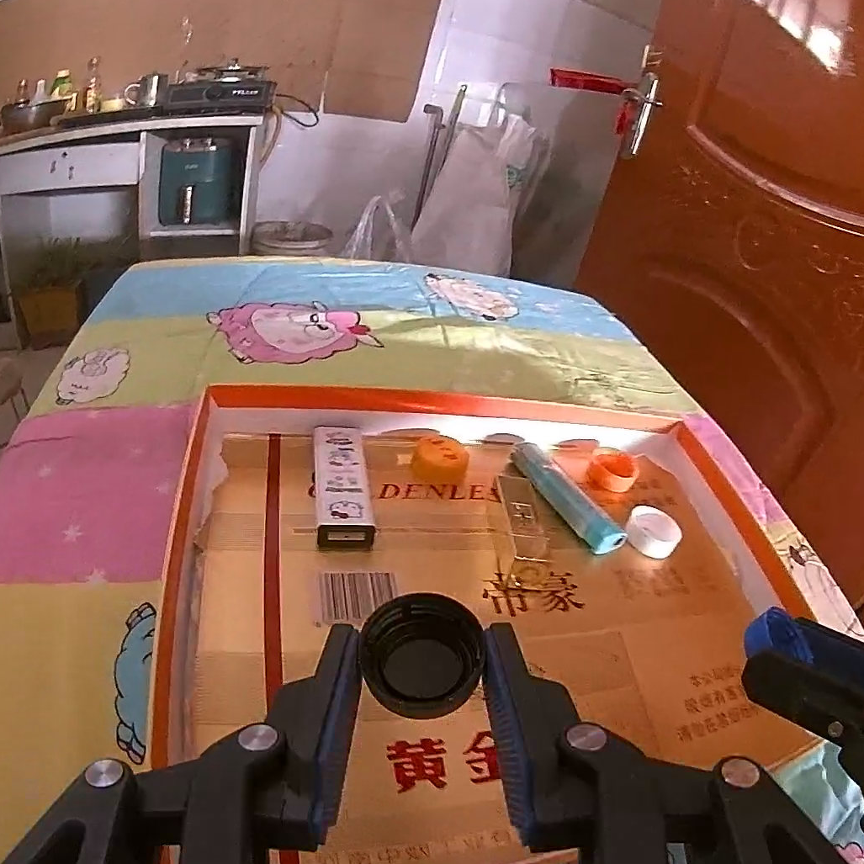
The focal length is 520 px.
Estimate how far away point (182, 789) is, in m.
0.068
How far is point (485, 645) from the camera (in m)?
0.112
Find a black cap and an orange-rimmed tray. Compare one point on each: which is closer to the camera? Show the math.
Black cap: at (421, 663), depth: about 12.2 cm
Orange-rimmed tray: at (189, 492), depth: about 19.9 cm
Comparison: 12.2 < 19.9
Answer: black cap
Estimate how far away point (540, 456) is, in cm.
28.4
